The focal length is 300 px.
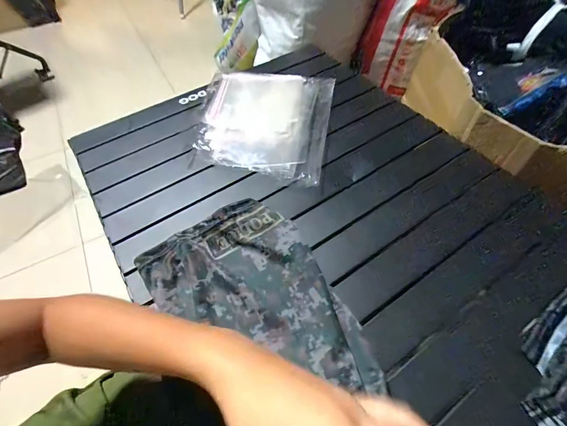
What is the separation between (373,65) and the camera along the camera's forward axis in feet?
2.924

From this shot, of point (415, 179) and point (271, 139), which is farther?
point (271, 139)

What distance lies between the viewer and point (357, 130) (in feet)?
1.910

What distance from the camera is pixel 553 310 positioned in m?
0.368

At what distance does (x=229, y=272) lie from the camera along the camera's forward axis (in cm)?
41.5

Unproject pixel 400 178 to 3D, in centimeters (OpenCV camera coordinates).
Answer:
(19.8, -5.8, 51.3)

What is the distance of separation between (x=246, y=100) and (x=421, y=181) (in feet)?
1.204

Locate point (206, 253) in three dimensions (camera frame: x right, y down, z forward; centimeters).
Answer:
(-10.9, 5.8, 43.1)

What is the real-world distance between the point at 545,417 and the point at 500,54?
0.721 metres

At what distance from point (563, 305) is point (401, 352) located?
210 millimetres

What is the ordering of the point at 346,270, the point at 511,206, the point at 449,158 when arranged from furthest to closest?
the point at 449,158 > the point at 511,206 > the point at 346,270

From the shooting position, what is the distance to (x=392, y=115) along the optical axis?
0.606 meters

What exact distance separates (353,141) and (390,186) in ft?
0.380

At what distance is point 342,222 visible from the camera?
18.02 inches

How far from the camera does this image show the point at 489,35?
0.686m

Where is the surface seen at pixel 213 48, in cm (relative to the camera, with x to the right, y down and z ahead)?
(-51.6, -121.7, 225.2)

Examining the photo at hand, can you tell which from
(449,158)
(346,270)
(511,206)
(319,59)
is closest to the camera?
(346,270)

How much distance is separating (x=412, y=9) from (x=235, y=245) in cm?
70.4

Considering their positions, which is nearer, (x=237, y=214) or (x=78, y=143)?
(x=237, y=214)

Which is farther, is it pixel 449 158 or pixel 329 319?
pixel 449 158

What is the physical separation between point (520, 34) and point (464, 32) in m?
0.117

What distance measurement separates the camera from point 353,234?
44.8cm

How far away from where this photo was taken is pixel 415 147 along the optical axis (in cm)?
55.6
